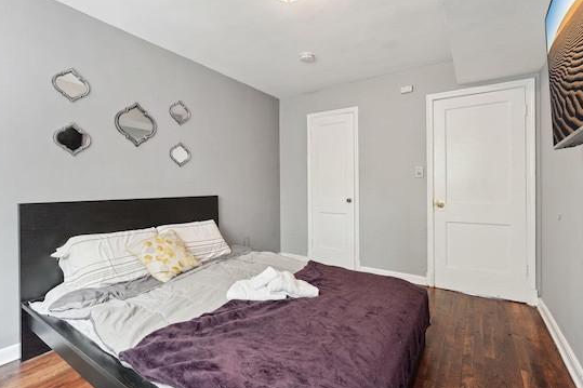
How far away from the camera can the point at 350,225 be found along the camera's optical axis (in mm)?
3857

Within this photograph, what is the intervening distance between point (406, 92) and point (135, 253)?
3243mm

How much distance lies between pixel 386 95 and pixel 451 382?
2926mm

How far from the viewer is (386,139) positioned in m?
3.57

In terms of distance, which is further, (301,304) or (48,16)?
(48,16)

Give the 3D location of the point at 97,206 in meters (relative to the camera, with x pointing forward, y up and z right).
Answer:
(2.27, -0.10, -1.55)

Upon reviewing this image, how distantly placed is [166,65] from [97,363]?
257 centimetres

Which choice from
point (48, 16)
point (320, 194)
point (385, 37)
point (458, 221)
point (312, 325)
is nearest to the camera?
point (312, 325)

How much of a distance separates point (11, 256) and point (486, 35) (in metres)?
3.64

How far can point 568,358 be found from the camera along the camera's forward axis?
6.19ft

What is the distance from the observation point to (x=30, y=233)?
193 cm

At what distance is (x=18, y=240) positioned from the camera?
189cm

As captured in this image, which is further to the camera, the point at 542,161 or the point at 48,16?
the point at 542,161

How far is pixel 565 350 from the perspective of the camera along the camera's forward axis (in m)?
1.96

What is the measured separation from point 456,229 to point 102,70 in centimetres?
370

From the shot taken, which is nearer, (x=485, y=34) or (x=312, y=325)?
(x=312, y=325)

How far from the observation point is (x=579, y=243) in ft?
6.03

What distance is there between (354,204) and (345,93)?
146 centimetres

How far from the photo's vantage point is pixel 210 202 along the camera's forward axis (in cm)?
326

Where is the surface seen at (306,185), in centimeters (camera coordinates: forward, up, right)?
(421, 13, 21)

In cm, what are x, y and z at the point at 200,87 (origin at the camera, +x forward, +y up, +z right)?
(317, 118, -101)

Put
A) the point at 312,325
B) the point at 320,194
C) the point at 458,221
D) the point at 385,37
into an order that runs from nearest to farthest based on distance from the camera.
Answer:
the point at 312,325
the point at 385,37
the point at 458,221
the point at 320,194

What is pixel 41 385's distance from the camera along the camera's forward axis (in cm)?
165
